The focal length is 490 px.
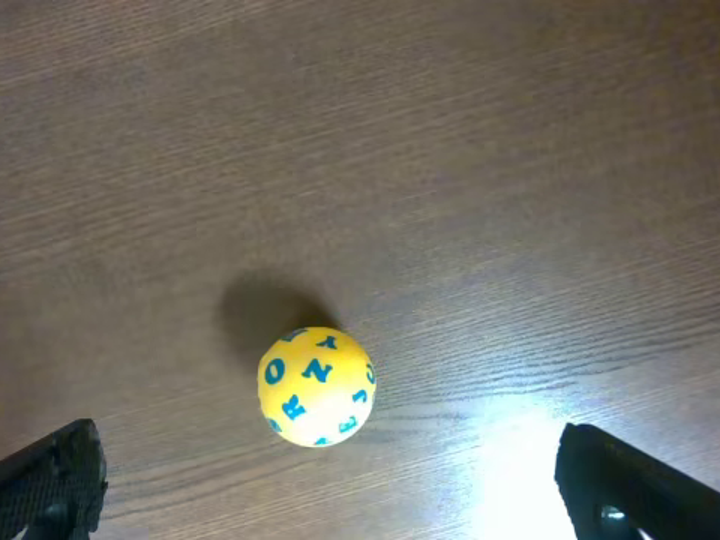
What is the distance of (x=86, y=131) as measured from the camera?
274 millimetres

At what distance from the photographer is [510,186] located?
309mm

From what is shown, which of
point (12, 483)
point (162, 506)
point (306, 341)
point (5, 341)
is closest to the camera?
point (12, 483)

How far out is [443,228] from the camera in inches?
12.08

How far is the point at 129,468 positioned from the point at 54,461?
0.27 m

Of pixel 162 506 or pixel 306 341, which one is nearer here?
pixel 306 341

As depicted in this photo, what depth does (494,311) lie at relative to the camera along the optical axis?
0.32 meters

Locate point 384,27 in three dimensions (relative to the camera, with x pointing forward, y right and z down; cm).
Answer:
(28.8, 1.5, -14.4)

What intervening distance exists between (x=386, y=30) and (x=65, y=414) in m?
0.31

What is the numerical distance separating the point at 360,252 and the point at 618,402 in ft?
0.67

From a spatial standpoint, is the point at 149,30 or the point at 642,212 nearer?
the point at 149,30

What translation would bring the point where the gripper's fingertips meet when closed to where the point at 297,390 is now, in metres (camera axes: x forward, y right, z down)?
(0.149, -0.027, 0.026)

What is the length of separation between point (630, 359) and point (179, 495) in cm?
31.1

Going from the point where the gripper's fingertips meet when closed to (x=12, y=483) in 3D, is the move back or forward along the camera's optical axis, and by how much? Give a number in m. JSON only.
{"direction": "back", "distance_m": 0.029}

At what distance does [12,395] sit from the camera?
0.29m

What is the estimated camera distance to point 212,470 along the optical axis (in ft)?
1.01

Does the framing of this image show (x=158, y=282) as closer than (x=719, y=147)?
Yes

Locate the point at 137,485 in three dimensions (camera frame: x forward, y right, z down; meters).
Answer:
(0.304, -0.143, 0.138)

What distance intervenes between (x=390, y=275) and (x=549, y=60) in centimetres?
16.4

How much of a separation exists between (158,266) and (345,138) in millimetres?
137

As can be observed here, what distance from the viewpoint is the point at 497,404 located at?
0.33 metres

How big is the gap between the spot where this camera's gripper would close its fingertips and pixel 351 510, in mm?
261

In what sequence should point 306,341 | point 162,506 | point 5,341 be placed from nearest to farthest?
1. point 306,341
2. point 5,341
3. point 162,506

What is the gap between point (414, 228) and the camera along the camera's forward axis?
305 millimetres

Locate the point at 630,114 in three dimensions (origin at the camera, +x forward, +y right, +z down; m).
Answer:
(0.312, 0.170, -0.098)

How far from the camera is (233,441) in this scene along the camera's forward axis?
308 mm

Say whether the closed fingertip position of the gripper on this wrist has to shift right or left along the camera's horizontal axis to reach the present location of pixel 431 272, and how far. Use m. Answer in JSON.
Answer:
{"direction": "right", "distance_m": 0.049}
